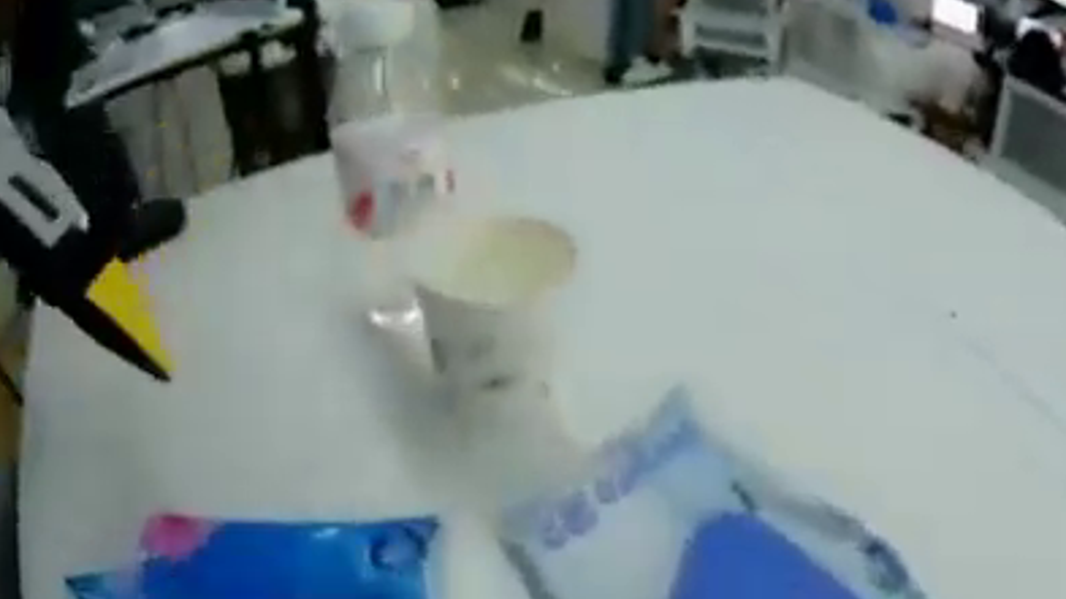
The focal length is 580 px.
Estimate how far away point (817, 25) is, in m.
1.687
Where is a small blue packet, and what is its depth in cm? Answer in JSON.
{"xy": [329, 594], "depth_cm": 18.6}
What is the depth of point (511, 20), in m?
4.178
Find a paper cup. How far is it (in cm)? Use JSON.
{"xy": [486, 272], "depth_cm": 21.9}
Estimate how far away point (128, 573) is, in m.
0.182
